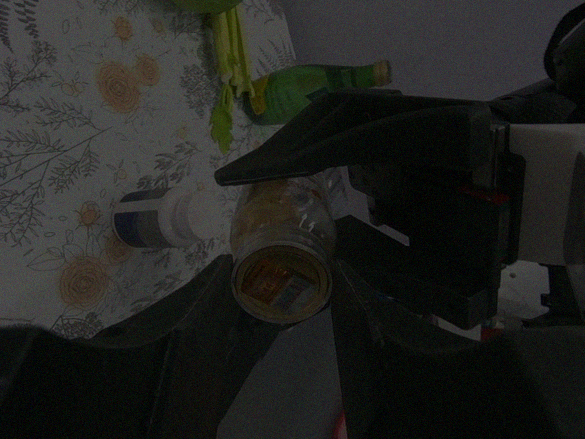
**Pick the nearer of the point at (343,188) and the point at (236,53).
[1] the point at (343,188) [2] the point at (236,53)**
2

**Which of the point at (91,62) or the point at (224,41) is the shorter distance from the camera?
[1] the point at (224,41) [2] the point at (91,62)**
2

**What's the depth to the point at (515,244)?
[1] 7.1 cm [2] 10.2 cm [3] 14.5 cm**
3

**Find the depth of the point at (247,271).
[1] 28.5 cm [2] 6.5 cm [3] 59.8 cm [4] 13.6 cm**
4

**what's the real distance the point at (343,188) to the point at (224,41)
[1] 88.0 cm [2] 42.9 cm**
2

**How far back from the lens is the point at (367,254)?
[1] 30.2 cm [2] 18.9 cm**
2

